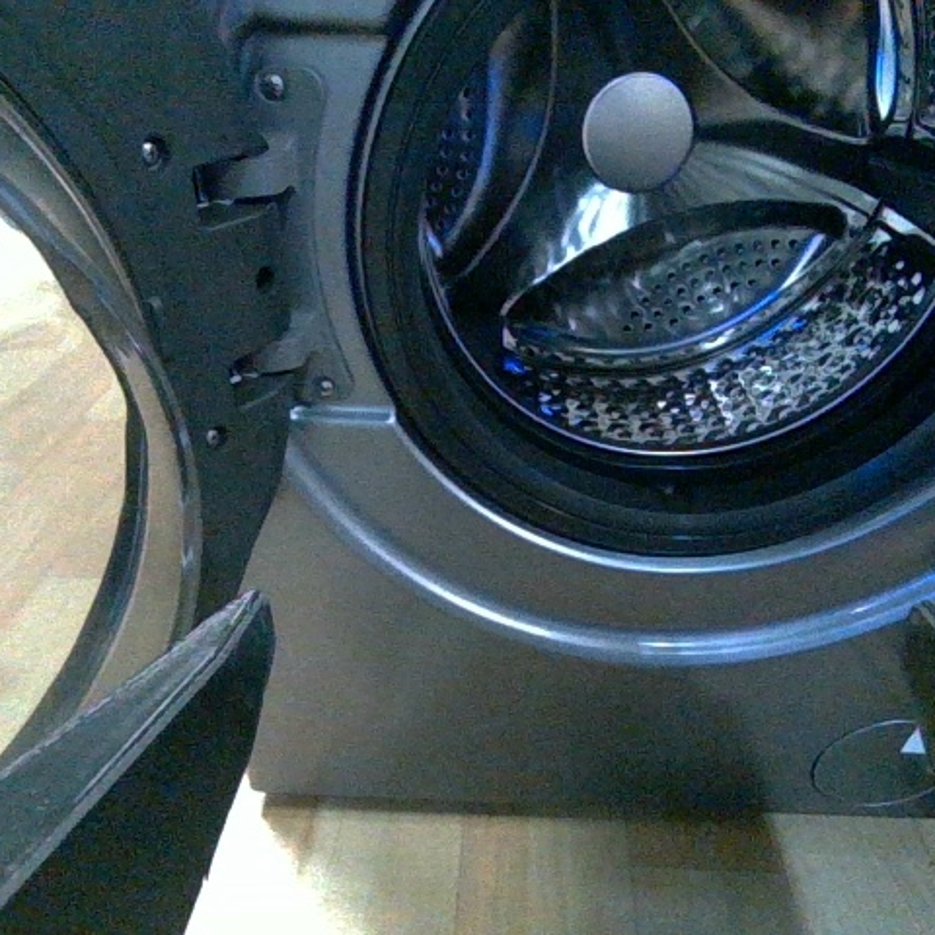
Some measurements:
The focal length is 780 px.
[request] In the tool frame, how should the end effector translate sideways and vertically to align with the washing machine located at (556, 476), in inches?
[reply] Go 0.9 in right and 6.9 in down.
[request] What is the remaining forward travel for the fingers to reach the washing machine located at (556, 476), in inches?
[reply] The washing machine located at (556, 476): 13.8 in.
